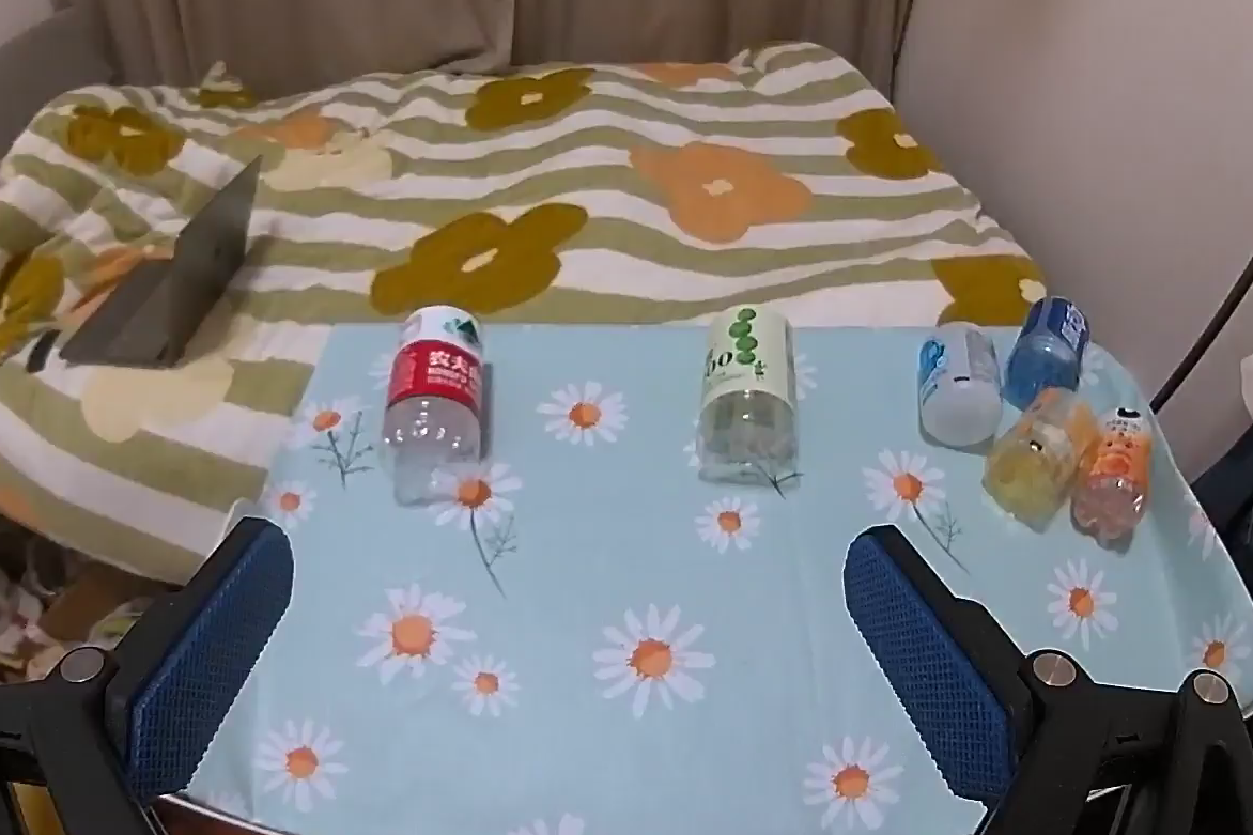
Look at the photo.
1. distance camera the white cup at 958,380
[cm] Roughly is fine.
39 cm
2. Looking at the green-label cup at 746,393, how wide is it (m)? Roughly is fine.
0.06 m
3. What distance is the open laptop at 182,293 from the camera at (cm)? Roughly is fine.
74 cm
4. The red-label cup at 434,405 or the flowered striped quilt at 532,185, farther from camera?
the flowered striped quilt
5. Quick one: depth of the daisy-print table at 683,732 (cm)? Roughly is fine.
29 cm
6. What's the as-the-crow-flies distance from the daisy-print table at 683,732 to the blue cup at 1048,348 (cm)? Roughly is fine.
37 cm
